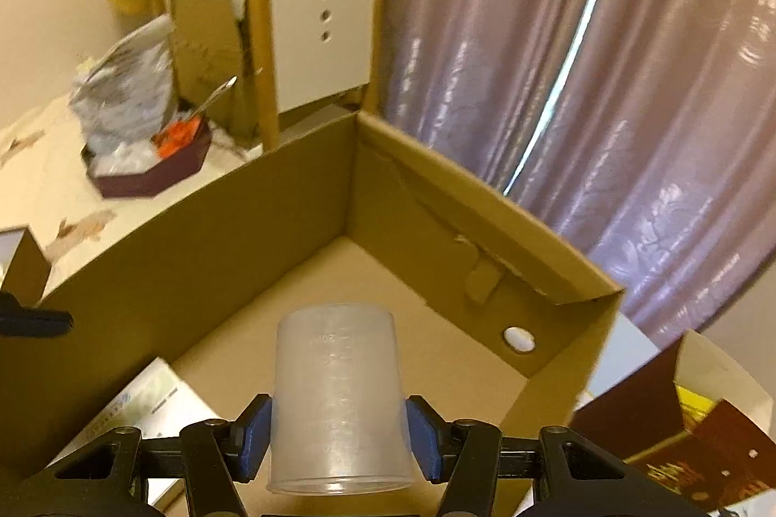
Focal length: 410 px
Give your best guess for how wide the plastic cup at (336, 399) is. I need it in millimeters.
I'd put it at 40 millimeters.
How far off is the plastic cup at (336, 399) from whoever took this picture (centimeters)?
The plastic cup at (336, 399) sits about 11.3 centimeters away.
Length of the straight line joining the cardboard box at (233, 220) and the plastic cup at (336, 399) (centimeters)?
They're about 15.7 centimeters apart.
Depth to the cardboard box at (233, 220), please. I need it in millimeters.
Estimated at 233 millimeters.
